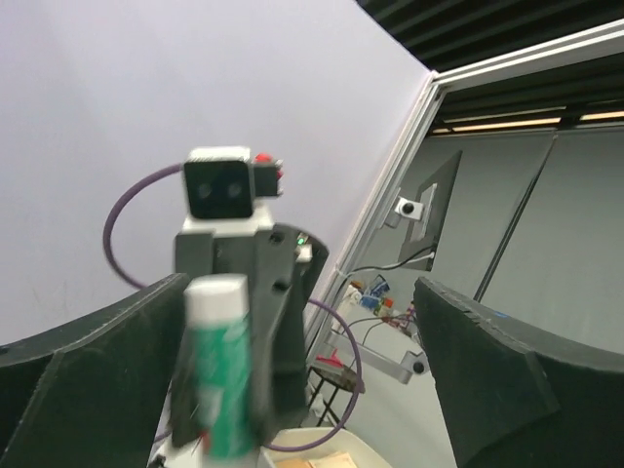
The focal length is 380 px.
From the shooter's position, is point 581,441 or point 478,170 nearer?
point 581,441

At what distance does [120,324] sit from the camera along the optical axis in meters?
0.094

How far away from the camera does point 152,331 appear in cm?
11.4

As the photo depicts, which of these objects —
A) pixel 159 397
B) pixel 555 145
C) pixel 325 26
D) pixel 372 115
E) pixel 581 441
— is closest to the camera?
pixel 581 441

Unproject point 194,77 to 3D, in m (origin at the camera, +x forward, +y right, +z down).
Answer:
(0.653, -0.189, -0.275)

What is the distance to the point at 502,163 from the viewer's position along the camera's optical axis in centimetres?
353.3

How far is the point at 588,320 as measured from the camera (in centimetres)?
230.8

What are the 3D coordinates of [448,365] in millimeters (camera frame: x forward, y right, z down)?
(114, 43, 38)

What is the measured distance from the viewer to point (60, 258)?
62.9cm

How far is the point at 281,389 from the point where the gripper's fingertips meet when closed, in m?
0.064

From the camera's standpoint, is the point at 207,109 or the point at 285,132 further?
the point at 285,132

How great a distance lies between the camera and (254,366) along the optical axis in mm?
137

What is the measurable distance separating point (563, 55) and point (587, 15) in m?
2.368

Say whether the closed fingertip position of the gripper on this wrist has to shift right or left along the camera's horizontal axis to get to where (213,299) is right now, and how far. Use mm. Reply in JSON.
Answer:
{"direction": "left", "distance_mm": 28}

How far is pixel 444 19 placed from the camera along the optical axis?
9.337ft

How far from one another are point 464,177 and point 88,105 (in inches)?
148.32

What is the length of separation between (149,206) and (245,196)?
19.29 inches

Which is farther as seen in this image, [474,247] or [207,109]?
[474,247]

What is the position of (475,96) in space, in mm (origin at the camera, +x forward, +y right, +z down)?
(3643, 1641, -1359)

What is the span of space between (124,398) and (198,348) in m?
0.032

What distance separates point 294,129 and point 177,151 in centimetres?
22.6

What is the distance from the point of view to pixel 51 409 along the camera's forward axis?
0.225ft

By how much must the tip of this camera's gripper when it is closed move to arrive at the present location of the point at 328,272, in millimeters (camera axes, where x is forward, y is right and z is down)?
(684, 53, 58)

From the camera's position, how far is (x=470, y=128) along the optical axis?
156.41 inches

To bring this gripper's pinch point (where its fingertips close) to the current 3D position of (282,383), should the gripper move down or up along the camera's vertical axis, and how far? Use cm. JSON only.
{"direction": "down", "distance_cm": 5.2}

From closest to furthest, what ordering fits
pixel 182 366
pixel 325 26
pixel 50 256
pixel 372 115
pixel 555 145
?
pixel 182 366, pixel 50 256, pixel 325 26, pixel 372 115, pixel 555 145

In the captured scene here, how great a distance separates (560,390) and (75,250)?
71.2 centimetres
